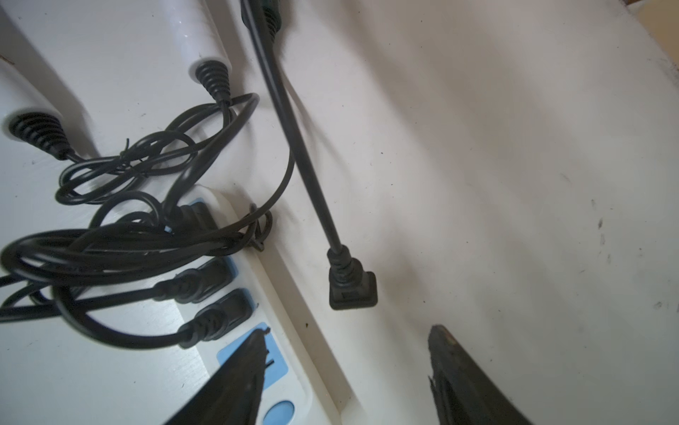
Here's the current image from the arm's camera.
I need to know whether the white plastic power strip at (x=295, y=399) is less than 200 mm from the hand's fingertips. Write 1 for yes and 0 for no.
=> 1
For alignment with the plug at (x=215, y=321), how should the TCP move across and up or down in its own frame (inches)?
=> Left 3.0 in, down 1.2 in.
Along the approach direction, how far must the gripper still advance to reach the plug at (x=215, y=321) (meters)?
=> 0.036 m.
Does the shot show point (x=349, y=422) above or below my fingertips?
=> Below.
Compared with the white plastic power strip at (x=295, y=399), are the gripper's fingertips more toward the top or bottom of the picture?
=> Top.
